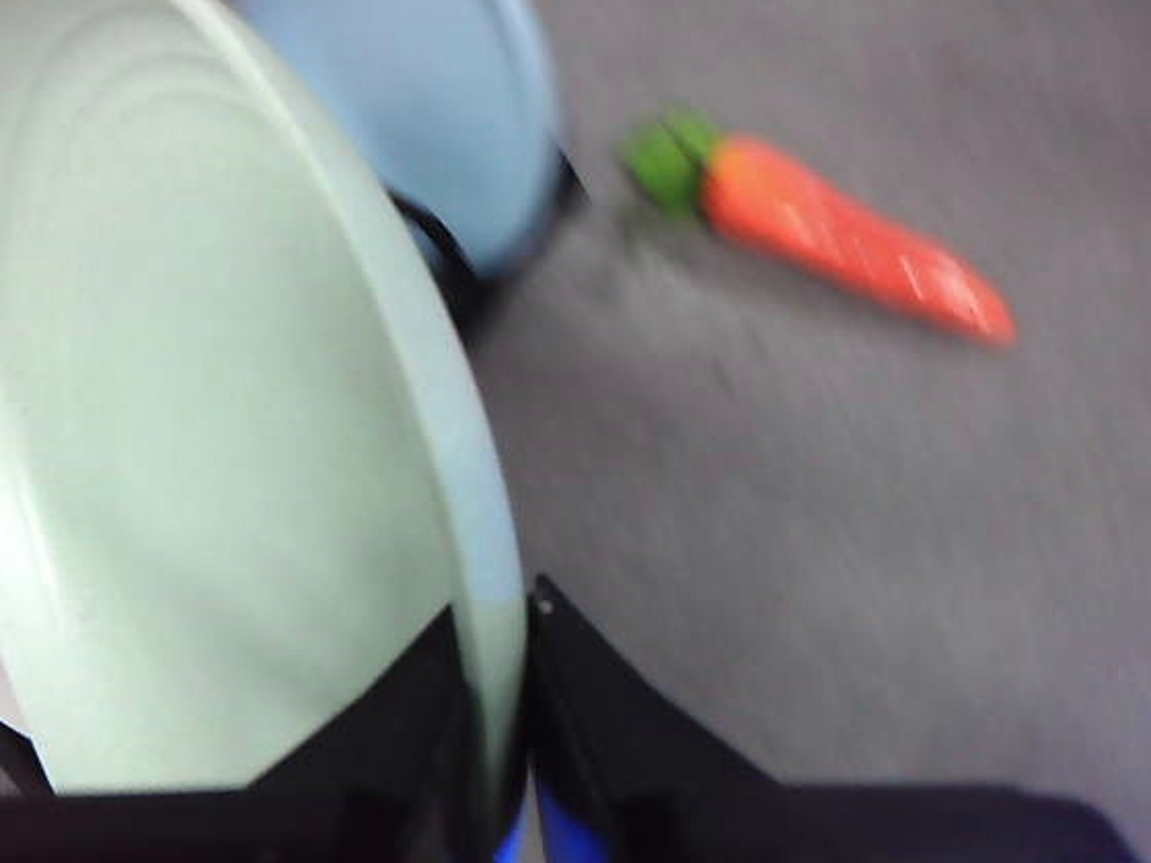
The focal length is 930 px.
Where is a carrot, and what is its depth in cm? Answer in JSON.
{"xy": [755, 194], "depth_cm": 40.4}
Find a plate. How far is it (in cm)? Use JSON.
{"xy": [227, 479], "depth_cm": 17.8}
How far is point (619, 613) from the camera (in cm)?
39.9
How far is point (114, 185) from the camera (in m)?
0.171
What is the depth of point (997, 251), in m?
0.392
